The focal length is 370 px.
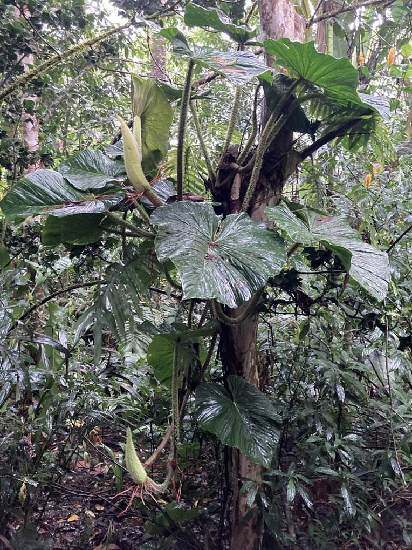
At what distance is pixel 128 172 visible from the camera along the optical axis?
2.92 ft

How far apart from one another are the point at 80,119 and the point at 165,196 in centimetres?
151

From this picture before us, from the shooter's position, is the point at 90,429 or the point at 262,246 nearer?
the point at 262,246

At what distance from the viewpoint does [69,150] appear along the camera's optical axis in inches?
102

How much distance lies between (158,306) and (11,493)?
0.95 meters

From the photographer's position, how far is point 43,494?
4.67 ft

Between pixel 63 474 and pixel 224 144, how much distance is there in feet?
3.77

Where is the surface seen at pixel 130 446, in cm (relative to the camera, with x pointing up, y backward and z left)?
(-32, -71, 14)

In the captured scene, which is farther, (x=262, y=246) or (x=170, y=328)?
(x=170, y=328)

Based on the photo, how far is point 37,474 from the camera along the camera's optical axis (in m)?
1.08

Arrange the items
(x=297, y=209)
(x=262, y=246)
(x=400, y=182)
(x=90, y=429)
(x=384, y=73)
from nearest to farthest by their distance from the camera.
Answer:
(x=262, y=246) → (x=297, y=209) → (x=90, y=429) → (x=400, y=182) → (x=384, y=73)

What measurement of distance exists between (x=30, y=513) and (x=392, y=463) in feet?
3.47

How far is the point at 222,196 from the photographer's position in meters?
1.10

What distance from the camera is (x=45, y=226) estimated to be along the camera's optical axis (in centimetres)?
104

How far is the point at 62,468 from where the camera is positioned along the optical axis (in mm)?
1244

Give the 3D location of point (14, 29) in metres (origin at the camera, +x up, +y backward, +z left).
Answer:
(0.86, -1.31, 0.67)

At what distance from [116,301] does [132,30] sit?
1.78 meters

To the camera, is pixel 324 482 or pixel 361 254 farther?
pixel 324 482

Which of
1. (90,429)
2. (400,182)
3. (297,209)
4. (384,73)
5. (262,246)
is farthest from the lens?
(384,73)

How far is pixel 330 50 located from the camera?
2.04 metres

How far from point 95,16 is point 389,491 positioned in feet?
8.79

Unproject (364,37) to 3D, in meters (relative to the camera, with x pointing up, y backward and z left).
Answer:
(1.35, -2.13, -0.90)

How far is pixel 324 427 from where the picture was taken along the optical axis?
47.1 inches
